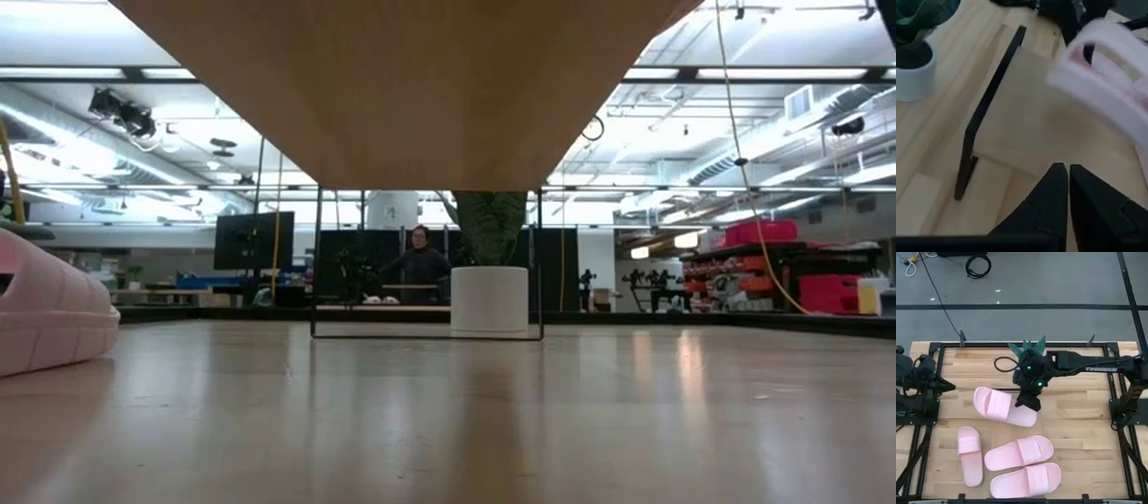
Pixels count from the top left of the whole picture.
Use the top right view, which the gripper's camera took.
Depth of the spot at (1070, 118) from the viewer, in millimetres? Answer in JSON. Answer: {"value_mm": 373}
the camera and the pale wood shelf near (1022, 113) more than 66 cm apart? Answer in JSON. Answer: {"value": false}
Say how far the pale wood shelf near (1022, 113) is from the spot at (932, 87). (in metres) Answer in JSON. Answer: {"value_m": 0.227}
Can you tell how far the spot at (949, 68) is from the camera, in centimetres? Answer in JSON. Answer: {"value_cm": 56.4}
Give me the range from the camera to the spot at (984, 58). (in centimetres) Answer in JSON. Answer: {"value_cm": 60.9}
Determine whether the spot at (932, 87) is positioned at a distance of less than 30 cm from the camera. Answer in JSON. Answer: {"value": false}
